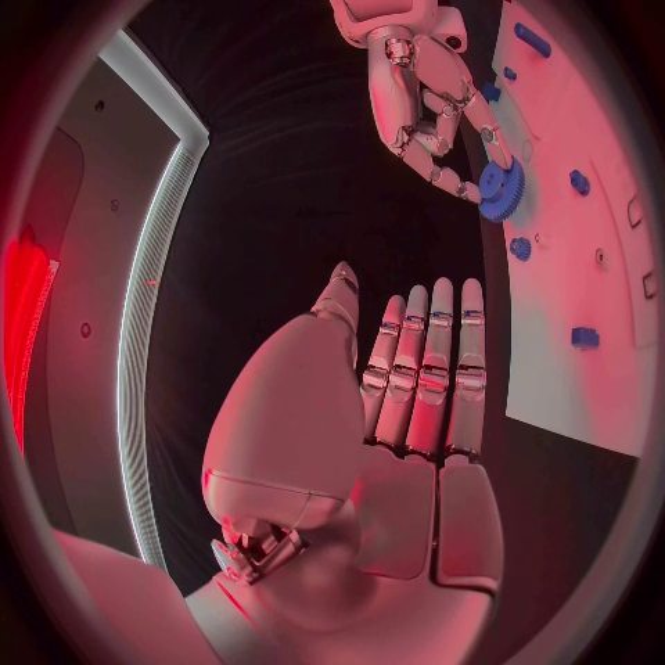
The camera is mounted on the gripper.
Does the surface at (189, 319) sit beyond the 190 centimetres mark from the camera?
no

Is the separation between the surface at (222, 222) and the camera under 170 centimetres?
yes

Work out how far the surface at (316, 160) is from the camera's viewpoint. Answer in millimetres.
I'd estimate 738 millimetres.

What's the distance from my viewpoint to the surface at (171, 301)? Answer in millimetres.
The camera is 854 millimetres from the surface at (171, 301).

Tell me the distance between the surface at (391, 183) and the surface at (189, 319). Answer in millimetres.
The distance is about 1086 millimetres.

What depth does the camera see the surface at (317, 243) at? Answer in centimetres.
I'd say 68.6 centimetres.

